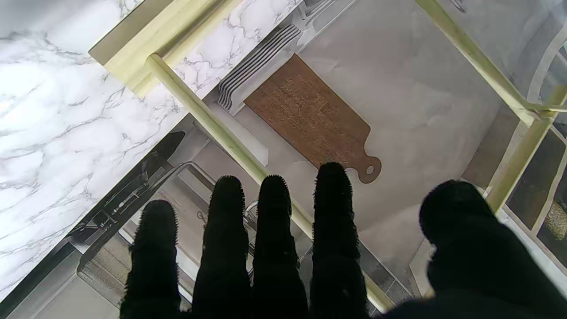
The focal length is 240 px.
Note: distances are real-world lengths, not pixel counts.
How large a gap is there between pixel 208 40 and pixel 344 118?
31.9 centimetres

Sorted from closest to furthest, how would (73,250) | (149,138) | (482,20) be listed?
(149,138), (73,250), (482,20)

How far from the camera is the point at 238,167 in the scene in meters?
0.468

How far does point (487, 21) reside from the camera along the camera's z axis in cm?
68.7

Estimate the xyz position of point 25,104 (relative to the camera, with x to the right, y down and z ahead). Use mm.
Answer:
(-176, -41, 167)

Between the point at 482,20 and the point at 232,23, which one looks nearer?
the point at 232,23

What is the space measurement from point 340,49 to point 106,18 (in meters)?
0.495

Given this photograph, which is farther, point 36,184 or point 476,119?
point 476,119

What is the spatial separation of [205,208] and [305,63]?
14.62 inches

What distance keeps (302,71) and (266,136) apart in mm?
166

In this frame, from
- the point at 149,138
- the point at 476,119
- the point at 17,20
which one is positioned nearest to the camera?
the point at 17,20

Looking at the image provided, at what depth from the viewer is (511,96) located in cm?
27.8

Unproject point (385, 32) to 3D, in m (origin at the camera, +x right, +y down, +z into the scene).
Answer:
(0.268, -0.321, 0.592)

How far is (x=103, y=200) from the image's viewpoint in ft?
1.366

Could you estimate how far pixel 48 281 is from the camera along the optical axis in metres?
0.391

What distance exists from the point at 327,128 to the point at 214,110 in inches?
9.19

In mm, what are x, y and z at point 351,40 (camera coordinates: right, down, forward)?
(177, -287, 566)

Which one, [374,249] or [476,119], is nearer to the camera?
[374,249]

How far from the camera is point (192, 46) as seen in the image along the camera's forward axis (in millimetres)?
255

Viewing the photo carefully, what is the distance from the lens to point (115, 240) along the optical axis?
1.428 feet

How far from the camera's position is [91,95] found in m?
0.215

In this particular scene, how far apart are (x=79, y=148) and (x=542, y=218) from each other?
91.5 centimetres

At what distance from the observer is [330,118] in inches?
20.37
